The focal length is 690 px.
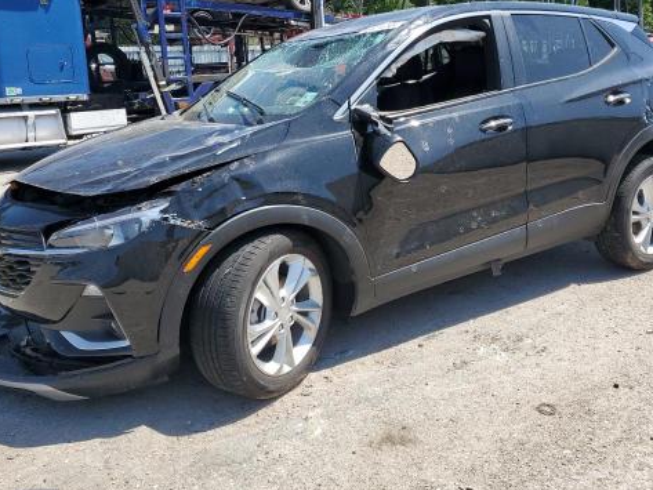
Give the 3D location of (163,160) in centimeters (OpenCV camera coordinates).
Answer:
(-69, -36, 294)

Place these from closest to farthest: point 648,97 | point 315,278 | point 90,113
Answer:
point 315,278
point 648,97
point 90,113

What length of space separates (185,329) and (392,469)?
3.48 ft

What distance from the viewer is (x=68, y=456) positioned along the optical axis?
9.32ft

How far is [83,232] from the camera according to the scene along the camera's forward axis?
2751 mm

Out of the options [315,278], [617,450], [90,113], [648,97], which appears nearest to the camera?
[617,450]

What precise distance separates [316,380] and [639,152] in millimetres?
2666

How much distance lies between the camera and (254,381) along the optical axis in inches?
118

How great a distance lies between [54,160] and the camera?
3.37 meters

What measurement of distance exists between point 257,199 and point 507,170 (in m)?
1.51

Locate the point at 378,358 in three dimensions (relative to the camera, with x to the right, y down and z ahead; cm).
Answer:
(27, 58, 355)

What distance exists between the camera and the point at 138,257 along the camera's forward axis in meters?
2.74

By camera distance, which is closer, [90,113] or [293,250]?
[293,250]

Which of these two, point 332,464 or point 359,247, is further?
point 359,247

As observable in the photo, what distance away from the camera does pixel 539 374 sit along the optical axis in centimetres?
330

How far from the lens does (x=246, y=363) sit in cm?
293

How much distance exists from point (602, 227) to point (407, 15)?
1838 millimetres

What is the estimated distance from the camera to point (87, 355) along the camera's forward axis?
289 centimetres

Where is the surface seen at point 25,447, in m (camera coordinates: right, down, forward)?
(-1.23, 0.83, 2.91)

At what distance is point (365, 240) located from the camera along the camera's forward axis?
128 inches

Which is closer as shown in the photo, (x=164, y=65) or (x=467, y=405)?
(x=467, y=405)

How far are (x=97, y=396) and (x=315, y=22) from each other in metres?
10.8

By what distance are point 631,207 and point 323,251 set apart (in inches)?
87.7
